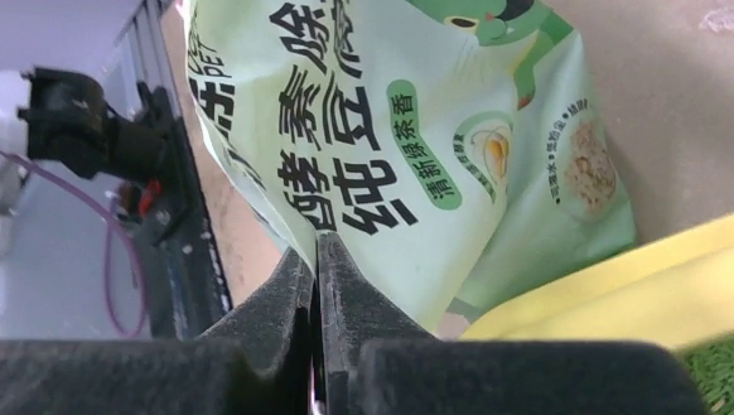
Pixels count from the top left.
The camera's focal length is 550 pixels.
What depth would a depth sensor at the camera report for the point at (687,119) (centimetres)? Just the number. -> 26.4
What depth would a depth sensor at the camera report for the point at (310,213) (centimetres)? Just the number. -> 16.0
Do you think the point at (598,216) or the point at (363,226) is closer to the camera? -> point at (363,226)
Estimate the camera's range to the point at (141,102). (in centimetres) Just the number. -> 64.7
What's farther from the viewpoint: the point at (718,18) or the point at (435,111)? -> point at (718,18)
